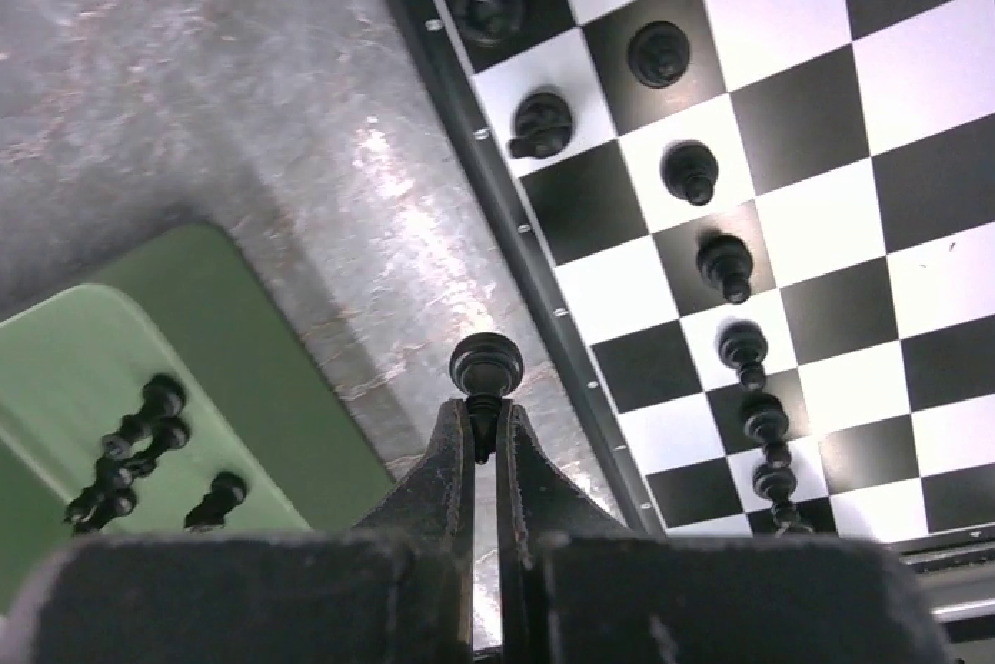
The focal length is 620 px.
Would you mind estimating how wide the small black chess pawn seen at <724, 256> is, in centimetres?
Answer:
1.5
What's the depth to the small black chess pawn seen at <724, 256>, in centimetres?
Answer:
18.4
